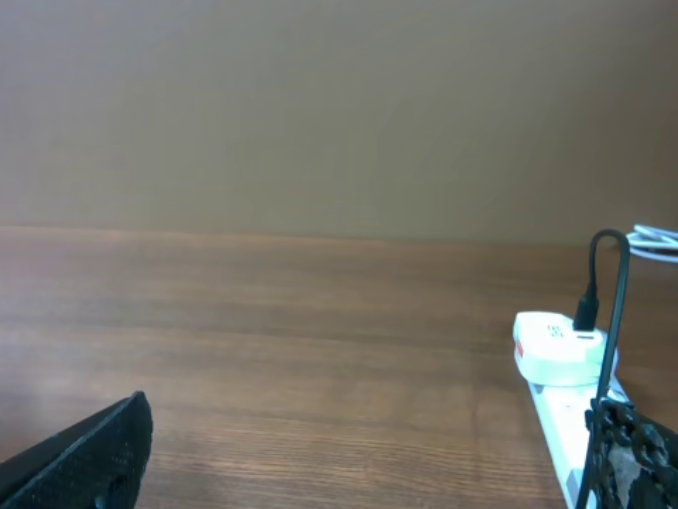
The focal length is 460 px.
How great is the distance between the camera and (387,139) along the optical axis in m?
0.590

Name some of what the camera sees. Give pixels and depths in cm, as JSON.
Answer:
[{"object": "socket", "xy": [562, 352], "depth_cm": 32.5}, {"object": "black plug", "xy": [586, 314], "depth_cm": 33.3}]

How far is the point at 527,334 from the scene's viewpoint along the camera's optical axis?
34.8cm

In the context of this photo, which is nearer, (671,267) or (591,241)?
(671,267)

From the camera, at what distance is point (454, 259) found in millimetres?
587

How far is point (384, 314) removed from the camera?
0.472 meters

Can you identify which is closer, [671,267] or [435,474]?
[435,474]

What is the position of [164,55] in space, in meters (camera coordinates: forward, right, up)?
(0.580, -0.214, 0.245)

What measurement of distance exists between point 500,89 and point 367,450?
44.5 cm

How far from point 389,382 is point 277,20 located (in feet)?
1.420

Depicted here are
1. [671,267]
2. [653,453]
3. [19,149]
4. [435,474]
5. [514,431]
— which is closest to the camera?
[653,453]

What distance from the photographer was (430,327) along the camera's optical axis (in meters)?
0.452

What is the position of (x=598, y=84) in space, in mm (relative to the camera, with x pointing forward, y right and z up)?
(529, 314, 206)

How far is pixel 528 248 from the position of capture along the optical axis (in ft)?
2.020

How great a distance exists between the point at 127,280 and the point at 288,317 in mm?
211

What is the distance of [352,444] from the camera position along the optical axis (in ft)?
1.063

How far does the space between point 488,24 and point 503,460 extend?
46.4cm

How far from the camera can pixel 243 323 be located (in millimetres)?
465
